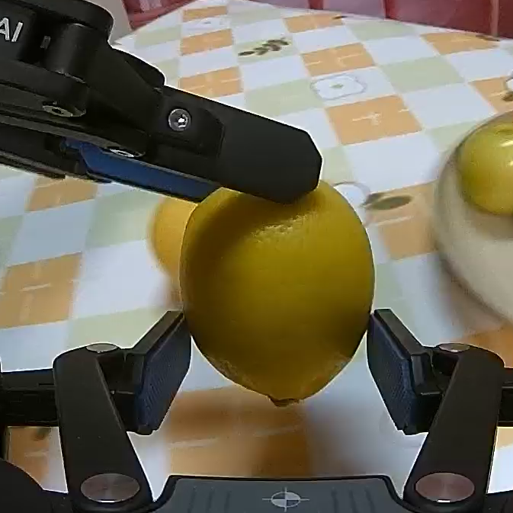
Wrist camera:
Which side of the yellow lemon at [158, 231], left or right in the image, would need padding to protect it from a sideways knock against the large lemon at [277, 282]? right
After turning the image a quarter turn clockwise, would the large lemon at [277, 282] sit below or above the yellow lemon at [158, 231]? below
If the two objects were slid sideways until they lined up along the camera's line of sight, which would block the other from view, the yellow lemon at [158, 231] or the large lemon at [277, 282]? the large lemon
